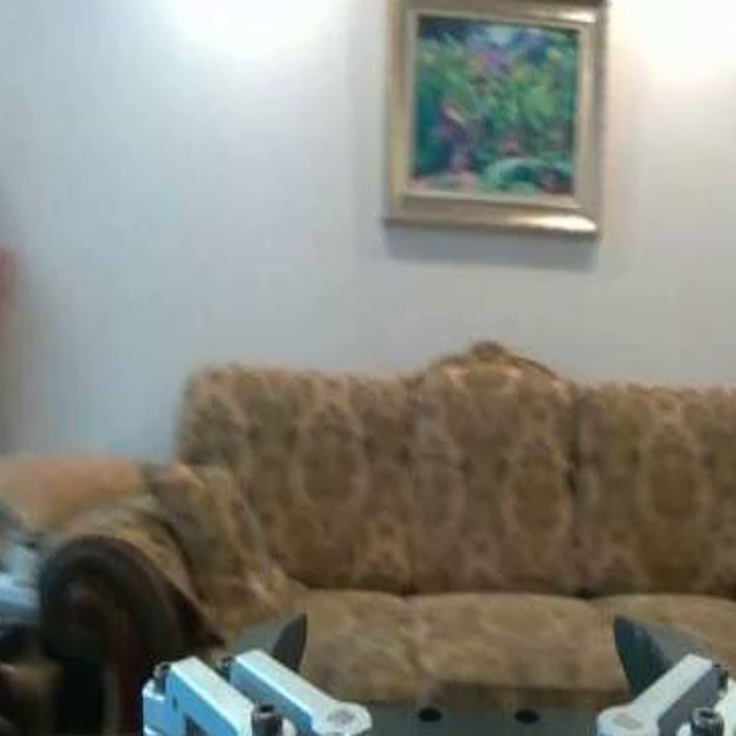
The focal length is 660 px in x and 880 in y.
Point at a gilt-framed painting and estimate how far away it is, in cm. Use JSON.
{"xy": [497, 105], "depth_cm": 237.1}
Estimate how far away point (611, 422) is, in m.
2.13
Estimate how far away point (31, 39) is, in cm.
226.3
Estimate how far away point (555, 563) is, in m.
2.05
